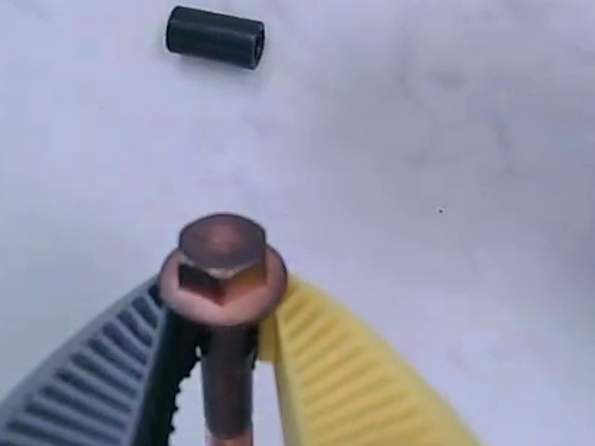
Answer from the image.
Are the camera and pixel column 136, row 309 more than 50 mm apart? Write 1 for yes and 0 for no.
1
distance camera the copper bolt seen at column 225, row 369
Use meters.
Approx. 0.116 m.
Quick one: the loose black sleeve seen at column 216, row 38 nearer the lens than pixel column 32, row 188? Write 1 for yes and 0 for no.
1
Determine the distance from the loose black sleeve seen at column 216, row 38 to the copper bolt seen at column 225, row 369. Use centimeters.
Approx. 15.5 cm.
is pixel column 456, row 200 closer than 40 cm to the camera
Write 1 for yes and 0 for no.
1
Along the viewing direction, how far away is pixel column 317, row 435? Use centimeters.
Approx. 8.8 cm.
